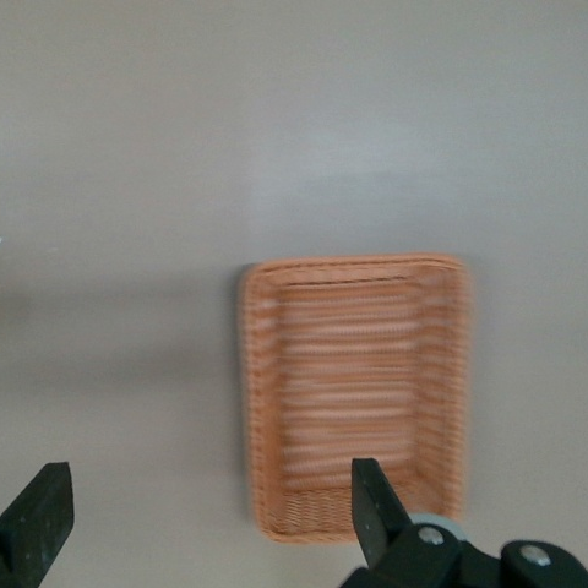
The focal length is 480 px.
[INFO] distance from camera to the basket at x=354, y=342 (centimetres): 57
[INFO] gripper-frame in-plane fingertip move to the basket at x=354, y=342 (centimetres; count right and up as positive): (15, -4)
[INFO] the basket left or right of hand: right
